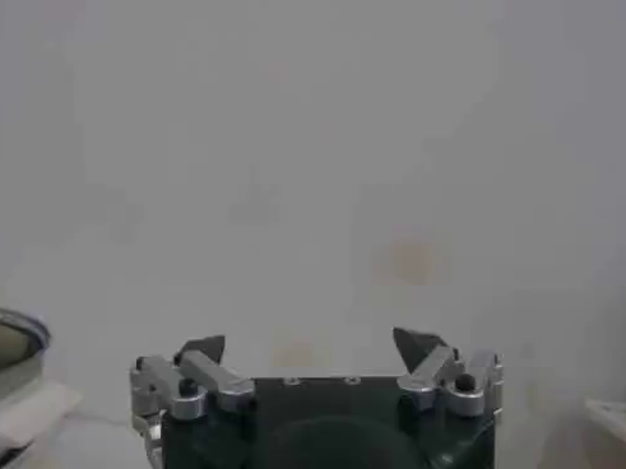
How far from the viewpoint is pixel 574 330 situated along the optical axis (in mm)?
641

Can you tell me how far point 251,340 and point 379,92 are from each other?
1.395ft

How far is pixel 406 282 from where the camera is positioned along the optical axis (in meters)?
0.641

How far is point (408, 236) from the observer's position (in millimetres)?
636

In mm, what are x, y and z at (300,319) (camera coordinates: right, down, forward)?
(-21, 132, 647)

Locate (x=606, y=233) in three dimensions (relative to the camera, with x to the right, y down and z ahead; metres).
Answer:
(0.434, -0.001, 0.632)

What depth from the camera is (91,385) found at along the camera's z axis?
0.647 meters

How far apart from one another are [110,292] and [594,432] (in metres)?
0.785

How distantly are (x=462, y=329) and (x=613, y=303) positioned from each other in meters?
0.227

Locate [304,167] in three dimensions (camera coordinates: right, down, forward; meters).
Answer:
(-0.014, -0.101, 0.631)

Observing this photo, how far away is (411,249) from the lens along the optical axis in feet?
2.091

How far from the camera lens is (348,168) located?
631mm

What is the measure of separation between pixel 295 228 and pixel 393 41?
31.0cm

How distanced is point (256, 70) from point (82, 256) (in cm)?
40.0

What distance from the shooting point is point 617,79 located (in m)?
0.620

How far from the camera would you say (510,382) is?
64.9 cm

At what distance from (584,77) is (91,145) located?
0.746 m

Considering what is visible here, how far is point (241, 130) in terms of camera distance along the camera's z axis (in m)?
0.627
